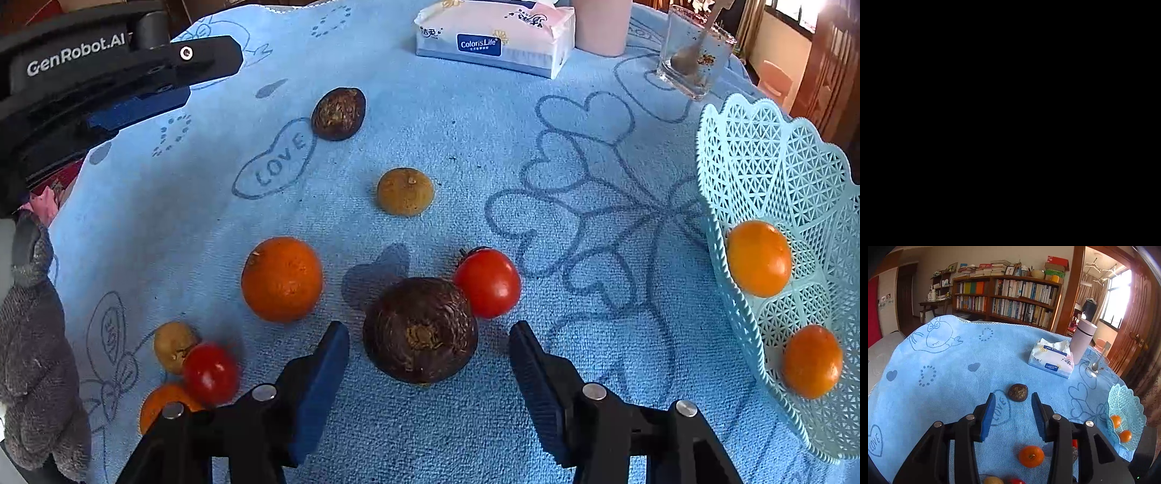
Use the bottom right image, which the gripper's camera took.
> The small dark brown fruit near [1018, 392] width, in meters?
0.04 m.
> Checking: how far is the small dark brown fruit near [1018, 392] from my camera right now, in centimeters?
22 cm.
